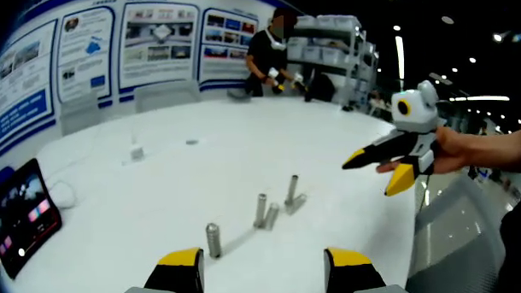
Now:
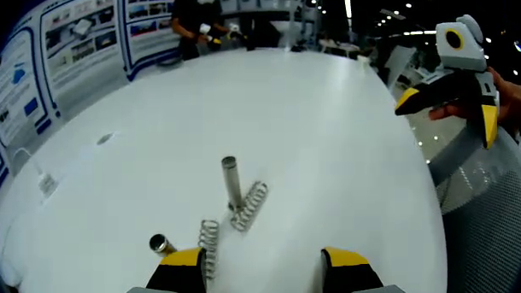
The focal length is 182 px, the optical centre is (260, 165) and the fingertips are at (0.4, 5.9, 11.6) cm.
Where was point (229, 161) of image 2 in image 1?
[295, 177]
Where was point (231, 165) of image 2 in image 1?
[294, 180]
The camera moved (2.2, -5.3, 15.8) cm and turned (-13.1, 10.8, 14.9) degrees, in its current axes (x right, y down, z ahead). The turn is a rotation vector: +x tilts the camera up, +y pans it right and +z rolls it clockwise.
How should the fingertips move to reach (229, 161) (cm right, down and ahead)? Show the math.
Match in image 1: (295, 177)
Lens distortion: small
Corrected for the turn = (295, 177) rotated by (13.1, -10.8, -14.9) degrees = (257, 131)
Disparity in y = 131 - 161 = -30 px
Pixels from centre = 131 - 165 = -34 px
Depth = (focal length * move down - pixels from centre * move ahead) / disparity = (182 * (-5.3) - (-34) * 15.8) / (-30) = (-964.6 - (-537.2)) / (-30) = -427.4 / (-30) = 14.2 cm
Right of the camera = (x - centre x) * depth / focal length = (229 - 260) * 14.2 / 182 = -2.4 cm
Down from the camera = (y - centre y) * depth / focal length = (161 - 165) * 14.2 / 182 = -0.3 cm
Offset = (right, down, depth) - fingertips = (-2.4, -0.3, 14.2) - (0.4, 5.9, 11.6) = (-2.8, -6.2, 2.6) cm
Is that point where the fingertips would close? no
